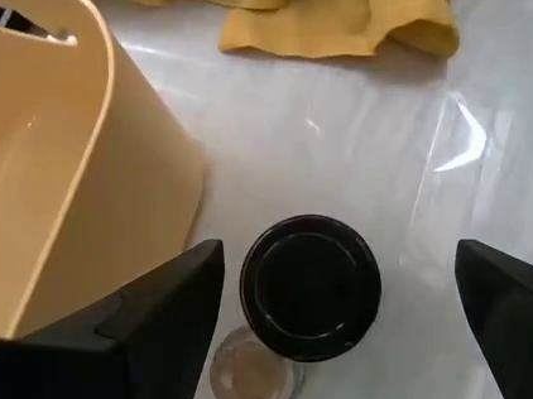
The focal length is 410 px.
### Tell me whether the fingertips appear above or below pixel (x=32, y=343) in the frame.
In the frame, the fingertips are above pixel (x=32, y=343).

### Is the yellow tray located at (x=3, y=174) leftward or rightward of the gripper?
Pretty sure it's left.

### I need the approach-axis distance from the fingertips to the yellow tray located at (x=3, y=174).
Approximately 0.164 meters.

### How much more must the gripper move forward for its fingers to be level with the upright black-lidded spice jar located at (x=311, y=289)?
0.010 meters more.

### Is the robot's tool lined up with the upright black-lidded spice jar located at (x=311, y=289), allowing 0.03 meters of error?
yes

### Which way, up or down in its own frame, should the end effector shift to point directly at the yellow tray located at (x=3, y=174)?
Shift down.

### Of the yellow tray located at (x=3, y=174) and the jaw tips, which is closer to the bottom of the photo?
The jaw tips are closer to the bottom edge than the yellow tray located at (x=3, y=174).

